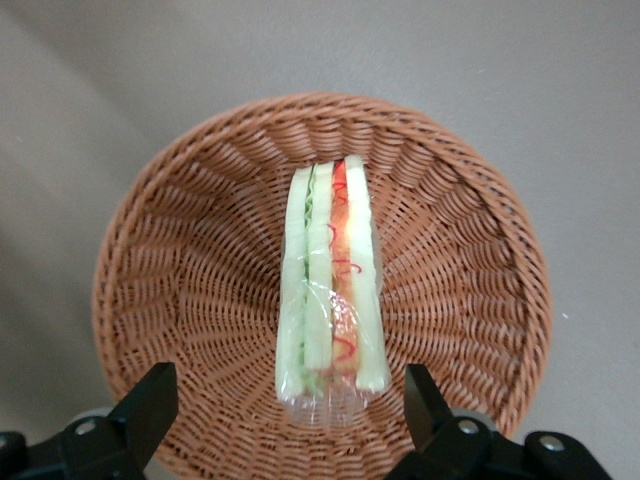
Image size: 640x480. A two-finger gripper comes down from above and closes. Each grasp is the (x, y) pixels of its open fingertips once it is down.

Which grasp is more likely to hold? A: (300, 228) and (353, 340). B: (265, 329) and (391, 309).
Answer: B

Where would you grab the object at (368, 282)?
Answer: [[265, 323], [393, 312]]

